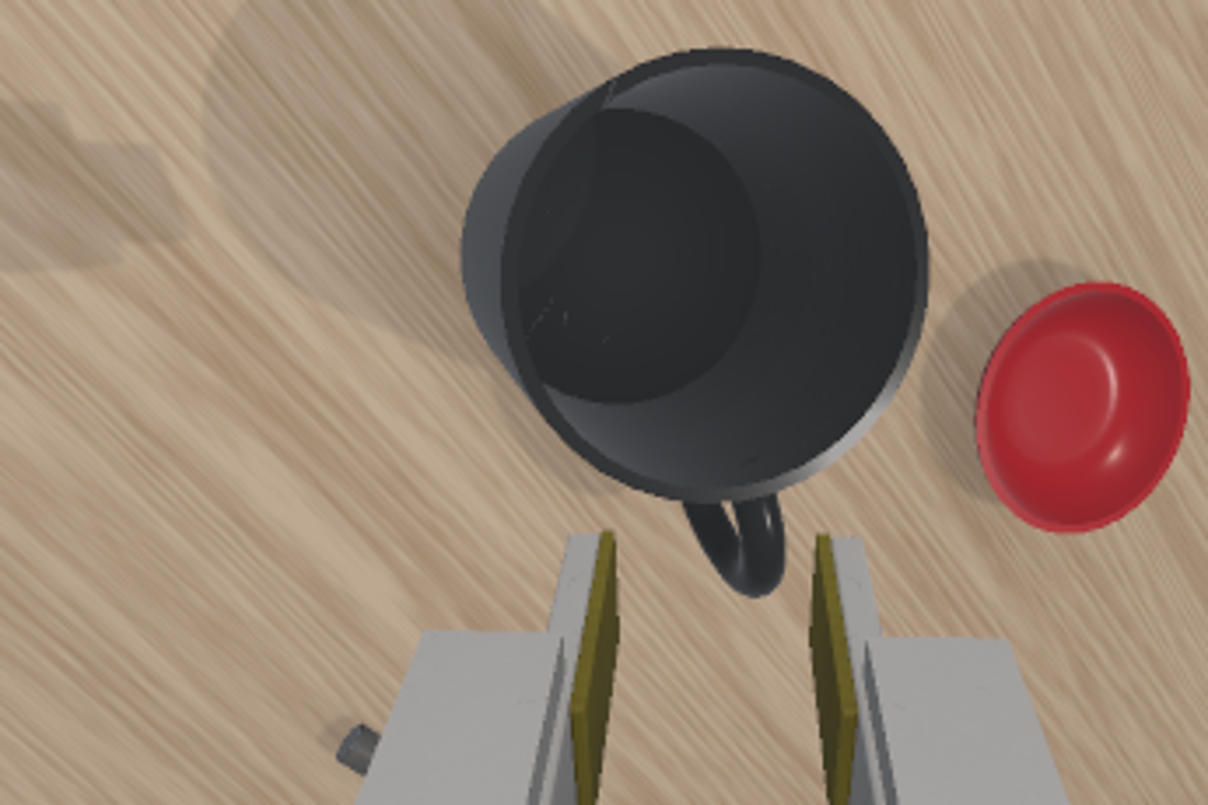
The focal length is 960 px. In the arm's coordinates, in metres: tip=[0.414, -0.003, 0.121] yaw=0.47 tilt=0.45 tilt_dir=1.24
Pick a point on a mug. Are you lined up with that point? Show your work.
Mug: at (705, 285)
Spot straight below the gripper: (613, 470)
Error right in the image ≈ 0.045 m
Error up in the image ≈ 0.027 m
Image right, in the arm's axes = (cos(yaw), sin(yaw)) = (cos(0.47), sin(0.47)) = (0.892, 0.453)
Image up, in the arm's axes = (-sin(yaw), cos(yaw)) = (-0.453, 0.892)
Move = error right × image right + error up × image up = 0.045 × (0.892, 0.453) + 0.027 × (-0.453, 0.892) = (0.028, 0.044) m
Target = tip + move = (0.414, -0.003) + (0.028, 0.044) = (0.442, 0.041) m
Length of the move = √(0.028² + 0.044²) = 0.052 m
Lined up (within 0.02 m)? 0.052 ≥ 0.02, so no
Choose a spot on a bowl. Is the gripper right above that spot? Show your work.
Bowl: at (1083, 407)
Spot straight below the gripper: (613, 470)
Error right in the image ≈ 0.176 m
Error up in the image ≈ -0.015 m (measured in the arm's xy plane; from this camera angle, the point appears above the landing spot)
Image right, in the arm's axes = (cos(yaw), sin(yaw)) = (cos(0.47), sin(0.47)) = (0.892, 0.453)
Image up, in the arm's axes = (-sin(yaw), cos(yaw)) = (-0.453, 0.892)
Move = error right × image right + error up × image up = 0.176 × (0.892, 0.453) + (-0.015) × (-0.453, 0.892) = (0.164, 0.066) m
Target = tip + move = (0.414, -0.003) + (0.164, 0.066) = (0.578, 0.063) m
Length of the move = √(0.164² + 0.066²) = 0.177 m
Lined up (within 0.02 m)? 0.177 ≥ 0.02, so no
